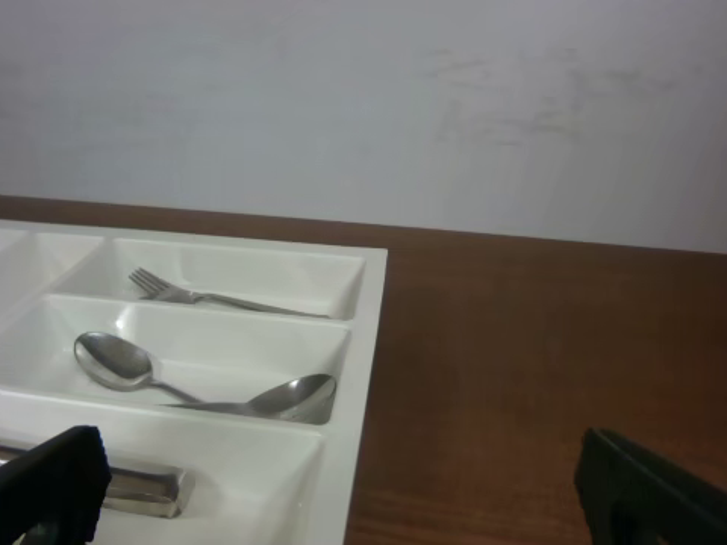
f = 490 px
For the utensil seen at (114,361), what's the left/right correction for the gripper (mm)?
Left by 166 millimeters.
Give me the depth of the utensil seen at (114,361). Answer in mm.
362 millimeters.
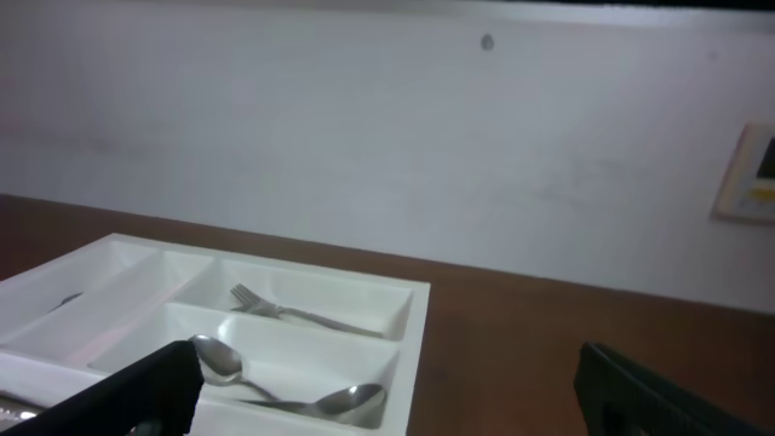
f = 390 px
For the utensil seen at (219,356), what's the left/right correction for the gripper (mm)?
Left by 158 millimeters.
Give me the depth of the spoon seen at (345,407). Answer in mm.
325 millimeters.
